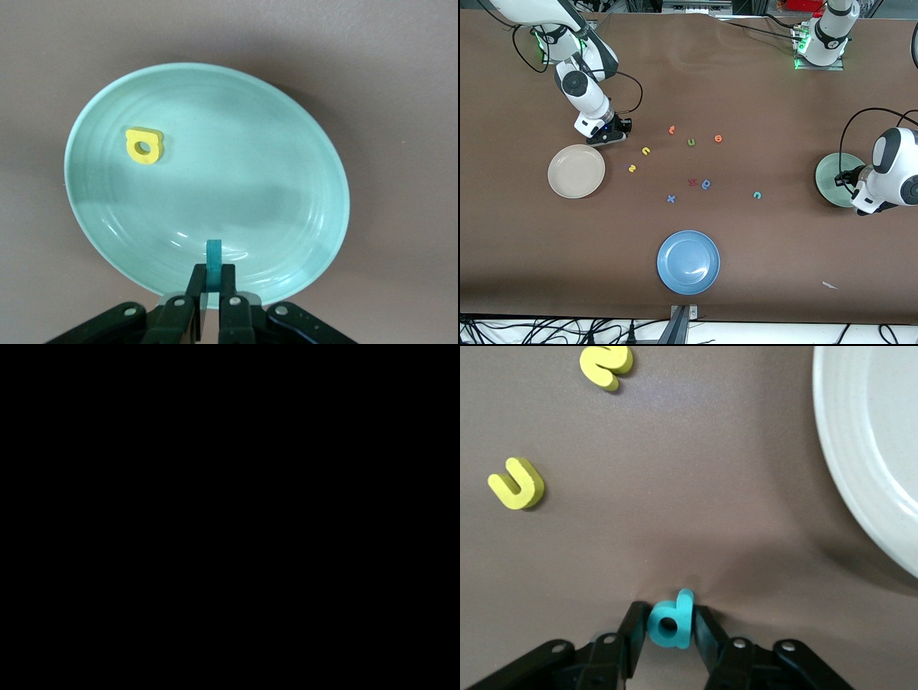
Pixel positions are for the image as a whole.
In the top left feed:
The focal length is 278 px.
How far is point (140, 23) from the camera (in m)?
0.166
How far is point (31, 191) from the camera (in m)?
0.245
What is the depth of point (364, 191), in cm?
19.6
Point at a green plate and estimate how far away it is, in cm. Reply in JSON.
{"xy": [300, 208], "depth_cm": 19.9}
